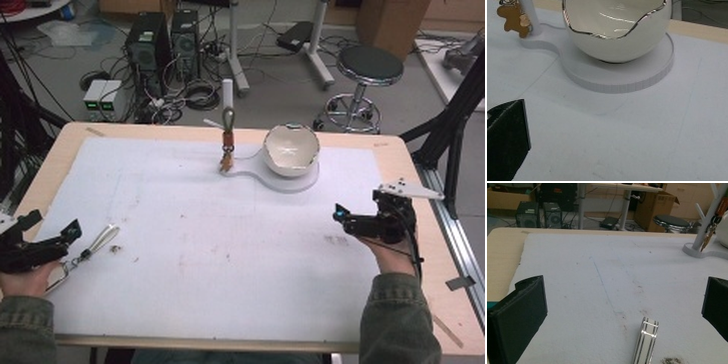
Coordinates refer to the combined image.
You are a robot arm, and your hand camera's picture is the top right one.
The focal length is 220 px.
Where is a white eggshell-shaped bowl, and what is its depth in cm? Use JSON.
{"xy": [617, 20], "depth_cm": 32.4}
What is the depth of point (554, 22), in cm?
40.6
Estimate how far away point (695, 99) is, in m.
0.266
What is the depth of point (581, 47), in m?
0.275
